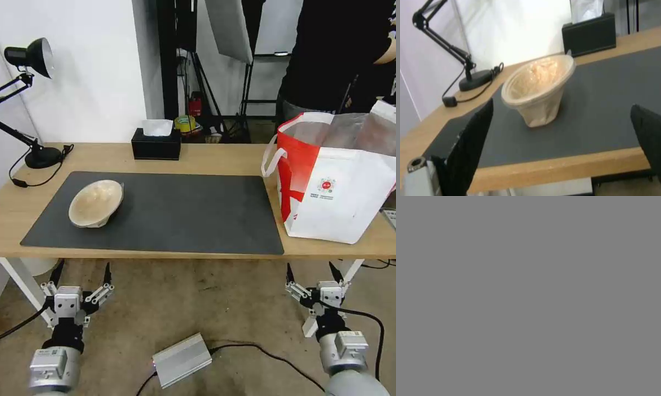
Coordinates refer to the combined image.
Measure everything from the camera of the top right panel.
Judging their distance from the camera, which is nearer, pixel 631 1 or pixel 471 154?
pixel 471 154

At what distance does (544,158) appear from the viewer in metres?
0.29

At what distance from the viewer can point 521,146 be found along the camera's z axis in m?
0.34

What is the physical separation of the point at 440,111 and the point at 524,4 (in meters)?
0.50

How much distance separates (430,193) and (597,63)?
57.2 cm

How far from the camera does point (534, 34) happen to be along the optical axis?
2.843ft

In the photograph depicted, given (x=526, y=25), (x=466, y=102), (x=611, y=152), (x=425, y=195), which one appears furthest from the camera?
(x=526, y=25)

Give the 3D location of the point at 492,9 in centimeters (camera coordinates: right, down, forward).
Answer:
(-17.8, -31.1, 88.5)

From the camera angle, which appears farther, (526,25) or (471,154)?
(526,25)

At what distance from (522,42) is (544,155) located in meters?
0.66

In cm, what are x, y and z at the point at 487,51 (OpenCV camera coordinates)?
(-21.5, -17.4, 94.1)

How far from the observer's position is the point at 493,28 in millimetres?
904

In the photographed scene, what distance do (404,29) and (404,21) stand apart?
0.098 ft

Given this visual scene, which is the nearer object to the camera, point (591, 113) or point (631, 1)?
point (591, 113)

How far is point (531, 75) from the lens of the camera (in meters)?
0.46

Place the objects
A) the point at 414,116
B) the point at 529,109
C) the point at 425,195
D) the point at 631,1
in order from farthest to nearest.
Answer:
1. the point at 631,1
2. the point at 414,116
3. the point at 529,109
4. the point at 425,195

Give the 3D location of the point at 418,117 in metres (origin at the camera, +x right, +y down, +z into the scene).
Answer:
(-0.626, 0.084, 1.064)

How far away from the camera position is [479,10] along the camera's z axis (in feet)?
2.95

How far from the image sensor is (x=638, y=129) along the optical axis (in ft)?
0.35

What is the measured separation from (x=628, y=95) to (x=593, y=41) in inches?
13.84

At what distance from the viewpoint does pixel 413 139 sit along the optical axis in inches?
20.18

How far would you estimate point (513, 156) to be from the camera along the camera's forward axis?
0.32 meters

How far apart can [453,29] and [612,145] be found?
2.887 ft
